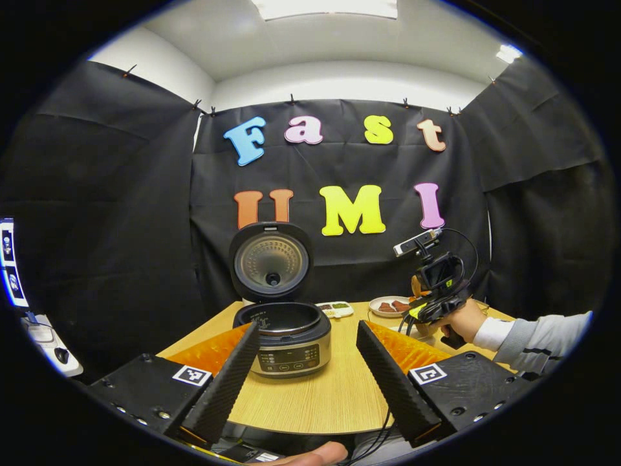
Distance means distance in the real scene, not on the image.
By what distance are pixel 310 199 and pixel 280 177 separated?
0.685 feet

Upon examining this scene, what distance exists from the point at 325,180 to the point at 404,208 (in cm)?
45.0

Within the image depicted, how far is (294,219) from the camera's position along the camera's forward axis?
1016 millimetres

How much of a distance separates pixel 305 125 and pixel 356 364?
1242 millimetres

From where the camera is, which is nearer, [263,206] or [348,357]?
[348,357]

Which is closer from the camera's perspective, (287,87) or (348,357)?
(348,357)

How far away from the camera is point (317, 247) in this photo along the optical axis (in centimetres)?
100.9

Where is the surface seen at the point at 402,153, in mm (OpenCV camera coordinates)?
(521, -512, 1009)

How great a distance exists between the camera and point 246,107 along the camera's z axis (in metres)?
1.04

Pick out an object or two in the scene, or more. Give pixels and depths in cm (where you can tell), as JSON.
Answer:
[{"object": "rice cooker", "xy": [286, 340], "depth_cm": 34.0}, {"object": "desk", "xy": [321, 394]}]

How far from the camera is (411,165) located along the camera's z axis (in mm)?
995

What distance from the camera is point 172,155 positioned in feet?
2.76

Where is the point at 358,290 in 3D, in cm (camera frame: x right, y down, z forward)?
(24.5, 33.5, 99.3)

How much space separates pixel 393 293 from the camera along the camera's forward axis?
0.98 m

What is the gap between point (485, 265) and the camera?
0.84 m

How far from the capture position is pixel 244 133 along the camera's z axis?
3.404 ft

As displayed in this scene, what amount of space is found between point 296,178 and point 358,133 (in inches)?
18.70
